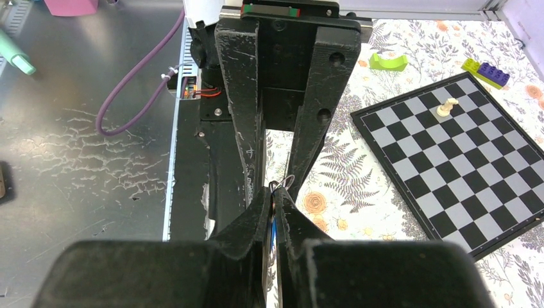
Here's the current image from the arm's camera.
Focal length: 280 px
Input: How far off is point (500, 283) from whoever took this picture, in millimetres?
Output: The depth is 438 mm.
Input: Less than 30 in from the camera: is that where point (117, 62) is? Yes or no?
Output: yes
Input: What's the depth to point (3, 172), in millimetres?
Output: 451 mm, roughly.
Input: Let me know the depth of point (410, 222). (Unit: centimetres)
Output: Around 46.9 cm.
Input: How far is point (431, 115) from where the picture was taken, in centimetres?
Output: About 54.7 cm from the camera.
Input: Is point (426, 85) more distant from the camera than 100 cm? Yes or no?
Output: no
